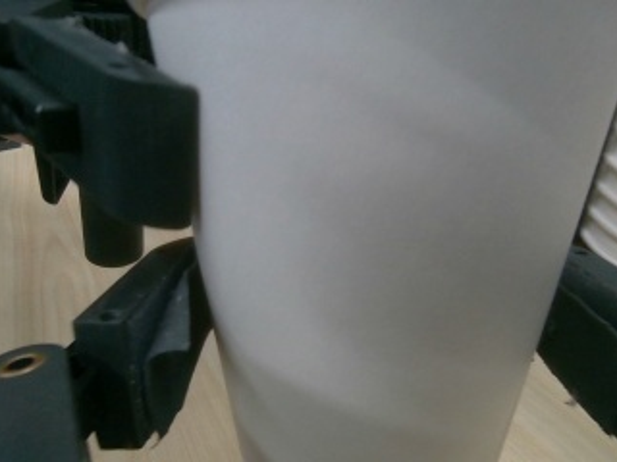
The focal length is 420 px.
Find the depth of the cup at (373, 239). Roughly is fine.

5cm

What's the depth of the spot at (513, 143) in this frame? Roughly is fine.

5cm

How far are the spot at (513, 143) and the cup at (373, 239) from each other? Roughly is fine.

2cm

